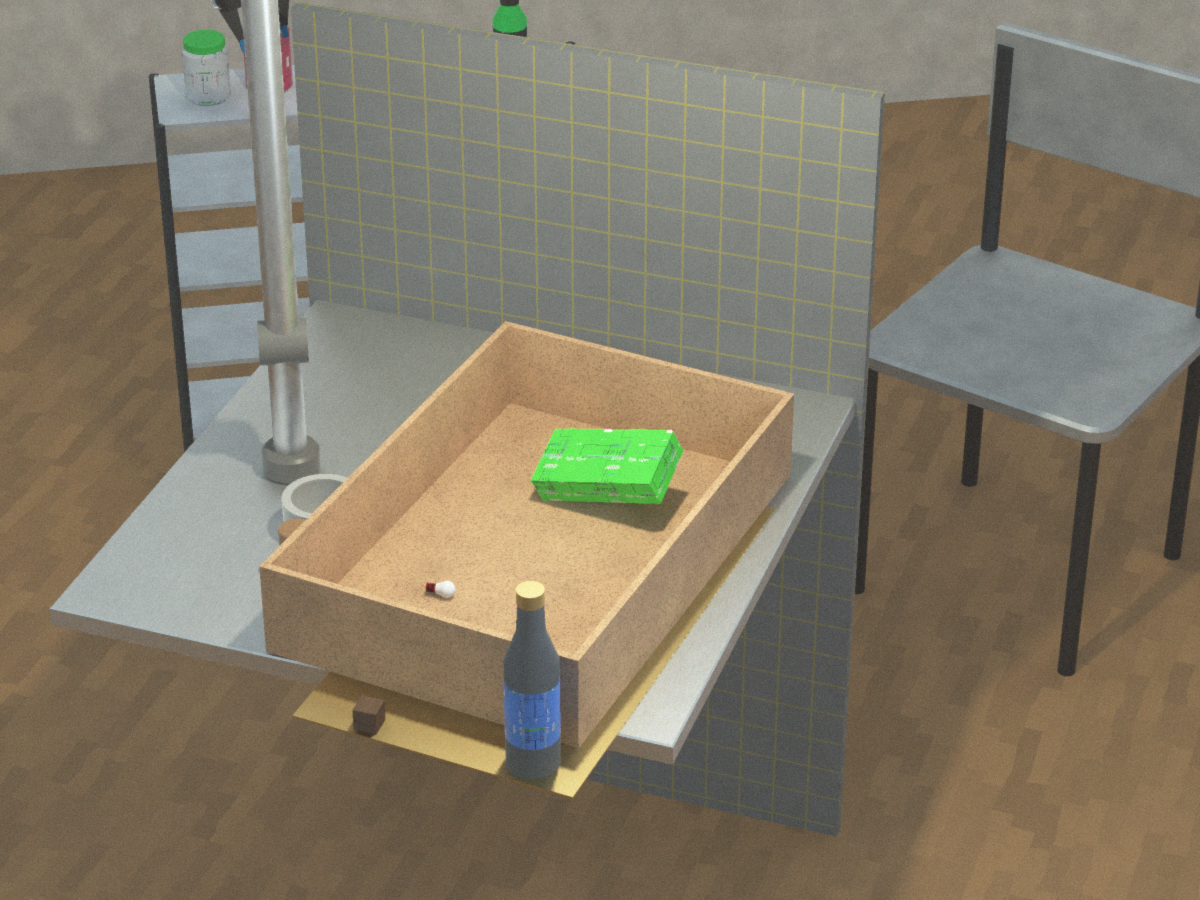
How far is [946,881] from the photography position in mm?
4088

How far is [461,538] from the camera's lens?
11.437ft

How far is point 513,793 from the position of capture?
13.942ft

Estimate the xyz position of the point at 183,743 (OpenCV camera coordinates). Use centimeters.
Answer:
(-62.9, 44.3, 434.7)

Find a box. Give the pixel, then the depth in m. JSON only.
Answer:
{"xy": [607, 465], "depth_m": 3.493}

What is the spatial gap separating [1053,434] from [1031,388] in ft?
2.486

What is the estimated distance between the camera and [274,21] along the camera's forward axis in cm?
332.3

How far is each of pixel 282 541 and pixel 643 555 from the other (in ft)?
1.415

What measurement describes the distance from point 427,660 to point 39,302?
2472 millimetres

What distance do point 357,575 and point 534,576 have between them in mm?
210

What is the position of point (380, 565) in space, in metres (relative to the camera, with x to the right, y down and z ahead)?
(-0.262, 0.138, 3.439)

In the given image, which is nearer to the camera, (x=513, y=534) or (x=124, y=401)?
(x=513, y=534)

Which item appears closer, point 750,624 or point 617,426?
point 617,426

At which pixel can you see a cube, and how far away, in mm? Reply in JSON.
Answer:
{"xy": [369, 714], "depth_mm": 3164}

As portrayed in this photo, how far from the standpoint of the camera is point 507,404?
373.5 cm

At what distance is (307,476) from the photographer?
352.3 centimetres

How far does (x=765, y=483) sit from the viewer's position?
3.525m

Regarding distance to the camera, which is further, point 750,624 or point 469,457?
point 750,624

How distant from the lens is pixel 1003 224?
5705 mm
